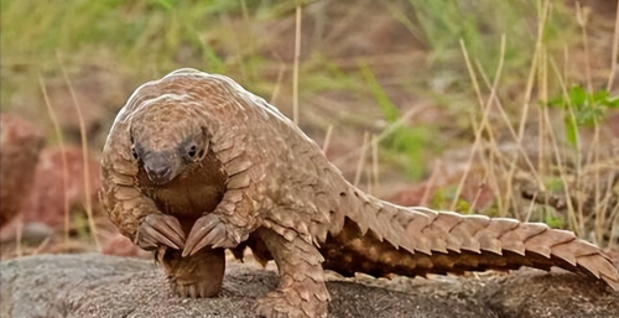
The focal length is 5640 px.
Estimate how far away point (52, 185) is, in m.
9.236
